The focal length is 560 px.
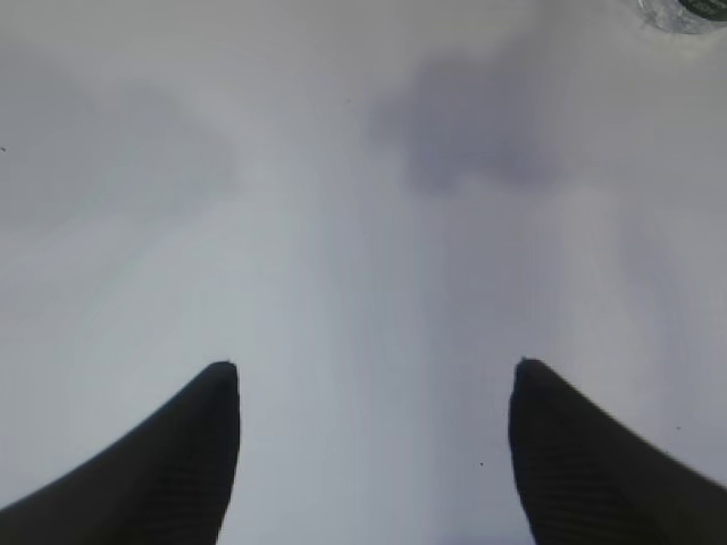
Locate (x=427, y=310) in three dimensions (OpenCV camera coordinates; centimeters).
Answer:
(3.2, 2.9, 28.2)

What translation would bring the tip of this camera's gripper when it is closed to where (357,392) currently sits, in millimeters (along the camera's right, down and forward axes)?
(-5, 38, 162)

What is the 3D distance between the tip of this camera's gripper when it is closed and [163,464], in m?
0.050

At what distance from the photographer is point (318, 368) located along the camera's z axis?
0.280 meters

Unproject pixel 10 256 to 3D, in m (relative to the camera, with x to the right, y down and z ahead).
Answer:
(-0.166, 0.001, 0.266)

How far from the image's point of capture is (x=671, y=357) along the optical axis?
0.959ft

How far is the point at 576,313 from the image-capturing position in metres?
0.287

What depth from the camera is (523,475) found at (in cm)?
11.1

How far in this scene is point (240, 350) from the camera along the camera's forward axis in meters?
0.277

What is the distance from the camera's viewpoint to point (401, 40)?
0.271 metres

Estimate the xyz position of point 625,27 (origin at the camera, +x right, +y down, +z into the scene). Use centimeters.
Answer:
(12.9, -11.2, 27.8)

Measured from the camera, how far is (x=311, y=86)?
27.0 centimetres

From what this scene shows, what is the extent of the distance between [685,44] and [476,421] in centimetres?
21.6

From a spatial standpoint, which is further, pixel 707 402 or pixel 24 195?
pixel 707 402

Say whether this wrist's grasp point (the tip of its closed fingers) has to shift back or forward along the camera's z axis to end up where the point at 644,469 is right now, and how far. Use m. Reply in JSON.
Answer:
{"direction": "back", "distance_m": 0.043}

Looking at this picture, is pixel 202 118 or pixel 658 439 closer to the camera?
pixel 202 118

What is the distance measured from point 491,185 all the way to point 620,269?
80mm

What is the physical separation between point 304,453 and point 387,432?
4.3 centimetres

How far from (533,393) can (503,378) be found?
7.54 inches

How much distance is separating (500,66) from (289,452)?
21.8 centimetres

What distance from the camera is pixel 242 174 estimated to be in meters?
0.271

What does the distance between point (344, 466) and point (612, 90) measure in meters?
0.231

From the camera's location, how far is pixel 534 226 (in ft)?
0.926

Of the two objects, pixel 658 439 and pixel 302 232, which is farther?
pixel 658 439

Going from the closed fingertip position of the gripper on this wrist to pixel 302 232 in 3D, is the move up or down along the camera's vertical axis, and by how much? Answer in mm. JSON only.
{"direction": "up", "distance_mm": 42}
